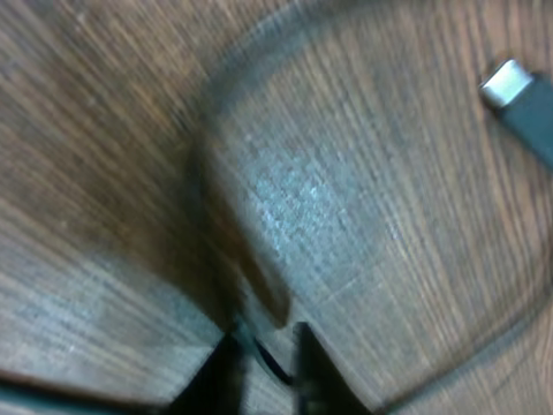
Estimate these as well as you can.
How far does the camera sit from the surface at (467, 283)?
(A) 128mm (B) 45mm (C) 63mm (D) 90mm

(A) 128mm

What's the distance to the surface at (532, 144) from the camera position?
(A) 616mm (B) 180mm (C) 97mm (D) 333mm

(C) 97mm

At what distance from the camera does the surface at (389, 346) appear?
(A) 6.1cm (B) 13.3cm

(B) 13.3cm

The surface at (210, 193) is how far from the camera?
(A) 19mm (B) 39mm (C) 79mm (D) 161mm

(C) 79mm

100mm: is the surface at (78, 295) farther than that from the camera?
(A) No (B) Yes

(A) No

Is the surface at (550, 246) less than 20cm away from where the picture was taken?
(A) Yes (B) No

(A) Yes

